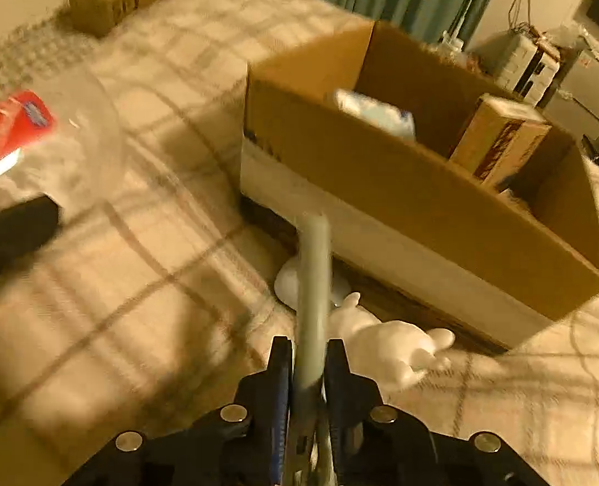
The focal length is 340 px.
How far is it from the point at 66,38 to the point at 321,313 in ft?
2.04

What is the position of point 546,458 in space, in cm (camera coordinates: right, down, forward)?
(12.4, 10.6, 11.1)

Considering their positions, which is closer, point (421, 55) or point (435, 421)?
point (435, 421)

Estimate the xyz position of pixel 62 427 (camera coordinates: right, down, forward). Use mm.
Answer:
(-97, 73, 98)

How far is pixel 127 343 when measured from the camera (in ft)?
0.43

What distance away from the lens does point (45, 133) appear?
8.8 cm

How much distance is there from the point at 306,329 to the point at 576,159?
26.4cm

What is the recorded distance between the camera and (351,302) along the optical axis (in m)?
0.18

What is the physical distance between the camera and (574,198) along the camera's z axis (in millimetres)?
185

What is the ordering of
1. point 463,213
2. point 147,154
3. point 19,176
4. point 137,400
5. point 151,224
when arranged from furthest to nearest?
point 147,154
point 151,224
point 463,213
point 137,400
point 19,176

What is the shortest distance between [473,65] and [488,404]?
204.9 cm

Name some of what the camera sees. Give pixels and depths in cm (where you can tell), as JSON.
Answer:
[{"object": "white figurine", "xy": [390, 342]}, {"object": "big cardboard box", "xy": [407, 188], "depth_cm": 15.3}, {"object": "pale packet", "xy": [374, 110], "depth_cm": 24.8}, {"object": "brown carton", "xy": [501, 138], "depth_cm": 20.5}]

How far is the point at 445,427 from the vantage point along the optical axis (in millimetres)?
146

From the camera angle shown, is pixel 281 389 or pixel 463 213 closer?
pixel 281 389

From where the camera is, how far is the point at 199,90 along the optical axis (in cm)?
24.7

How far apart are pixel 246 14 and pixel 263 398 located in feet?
1.28

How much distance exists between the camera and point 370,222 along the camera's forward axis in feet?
0.58

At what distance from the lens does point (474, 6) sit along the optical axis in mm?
1573
